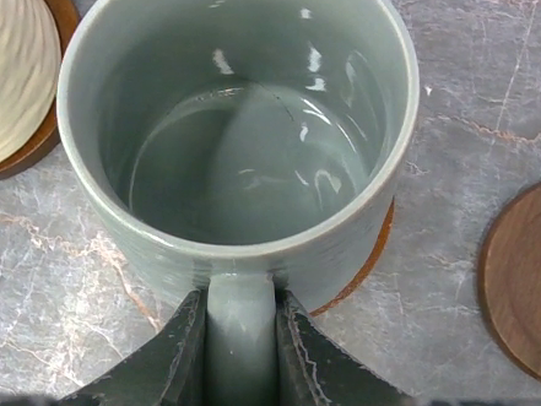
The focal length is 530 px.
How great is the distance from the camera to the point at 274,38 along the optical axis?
0.171 metres

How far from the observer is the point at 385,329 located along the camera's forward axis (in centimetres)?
22.1

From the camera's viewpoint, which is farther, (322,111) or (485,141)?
(485,141)

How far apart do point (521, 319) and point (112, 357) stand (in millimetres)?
171

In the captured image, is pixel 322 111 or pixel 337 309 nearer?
pixel 322 111

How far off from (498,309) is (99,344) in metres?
0.167

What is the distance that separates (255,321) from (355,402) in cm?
5.2

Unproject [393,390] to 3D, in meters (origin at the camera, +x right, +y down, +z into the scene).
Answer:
(0.019, 0.029, 0.080)

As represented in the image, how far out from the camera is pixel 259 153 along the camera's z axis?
0.610ft

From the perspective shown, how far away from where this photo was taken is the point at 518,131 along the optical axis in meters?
0.234

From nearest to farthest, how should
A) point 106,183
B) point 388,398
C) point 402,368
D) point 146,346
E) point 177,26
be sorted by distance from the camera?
1. point 388,398
2. point 146,346
3. point 106,183
4. point 177,26
5. point 402,368

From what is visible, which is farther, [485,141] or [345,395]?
[485,141]

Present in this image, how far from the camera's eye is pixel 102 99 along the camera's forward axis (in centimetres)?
15.0

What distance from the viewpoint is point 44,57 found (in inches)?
8.34

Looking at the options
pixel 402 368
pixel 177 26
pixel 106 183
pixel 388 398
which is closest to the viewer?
pixel 388 398

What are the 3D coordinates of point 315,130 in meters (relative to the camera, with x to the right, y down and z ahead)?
(0.015, -0.024, 0.183)

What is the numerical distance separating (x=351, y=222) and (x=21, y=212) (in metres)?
0.167

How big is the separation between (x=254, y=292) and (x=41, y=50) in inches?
5.70

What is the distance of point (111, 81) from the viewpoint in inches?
6.03

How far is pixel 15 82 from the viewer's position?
0.196 m

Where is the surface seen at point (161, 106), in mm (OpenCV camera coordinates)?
(-38, -33, 183)

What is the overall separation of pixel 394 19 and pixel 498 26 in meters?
0.129

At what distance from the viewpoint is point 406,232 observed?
0.227 m
